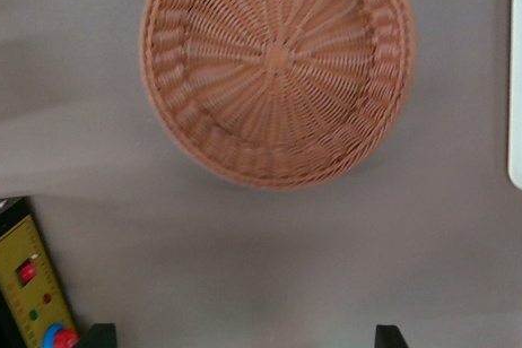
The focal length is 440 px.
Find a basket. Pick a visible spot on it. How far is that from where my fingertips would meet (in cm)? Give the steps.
Where the fingertips would meet: at (249, 331), depth ~ 16.3 cm
Basket: at (276, 46), depth ~ 50.1 cm
Ahead = object depth - fingertip depth = 50.1 - 16.3 = 33.8 cm
Right of the fingertips ~ 0.5 cm
Down from the fingertips ~ -21.8 cm
Total distance = sqrt(ahead**2 + right**2 + down**2) = sqrt(33.8**2 + 0.5**2 + (-21.8)**2) = 40.2 cm
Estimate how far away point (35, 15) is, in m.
0.51
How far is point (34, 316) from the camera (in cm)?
57.8
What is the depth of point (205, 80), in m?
0.52
